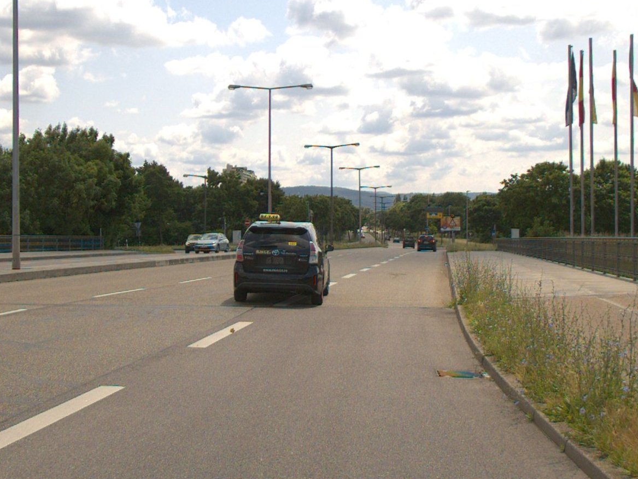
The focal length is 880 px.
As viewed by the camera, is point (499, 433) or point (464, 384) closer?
point (499, 433)

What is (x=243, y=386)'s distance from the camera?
844 centimetres

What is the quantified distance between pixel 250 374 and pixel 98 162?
200 ft

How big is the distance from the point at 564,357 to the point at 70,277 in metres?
17.7

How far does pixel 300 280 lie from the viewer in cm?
1594

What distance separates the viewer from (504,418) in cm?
747

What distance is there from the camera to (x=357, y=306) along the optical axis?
1718cm

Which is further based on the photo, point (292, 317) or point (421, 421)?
point (292, 317)

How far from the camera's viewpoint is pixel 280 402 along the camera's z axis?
771 centimetres

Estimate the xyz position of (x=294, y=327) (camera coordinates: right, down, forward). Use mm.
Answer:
(-379, 1273, 13545)

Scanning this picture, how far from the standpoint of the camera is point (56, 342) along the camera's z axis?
10920mm

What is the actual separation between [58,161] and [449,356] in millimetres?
55530

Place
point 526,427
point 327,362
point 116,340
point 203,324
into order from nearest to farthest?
point 526,427 → point 327,362 → point 116,340 → point 203,324

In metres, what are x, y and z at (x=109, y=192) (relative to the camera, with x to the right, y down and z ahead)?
(-15.97, -3.41, 66.22)

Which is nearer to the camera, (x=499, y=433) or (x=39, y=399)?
(x=499, y=433)

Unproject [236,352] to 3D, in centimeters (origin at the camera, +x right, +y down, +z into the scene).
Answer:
(-100, 131, 1074)

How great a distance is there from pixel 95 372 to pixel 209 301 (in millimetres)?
8159

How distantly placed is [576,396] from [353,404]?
186 centimetres

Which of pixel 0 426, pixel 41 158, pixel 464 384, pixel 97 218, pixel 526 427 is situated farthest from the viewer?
pixel 97 218

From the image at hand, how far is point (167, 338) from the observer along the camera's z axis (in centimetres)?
1191

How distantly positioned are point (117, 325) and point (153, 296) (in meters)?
5.01

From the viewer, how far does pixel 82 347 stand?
10.6 m

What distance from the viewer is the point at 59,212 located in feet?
206
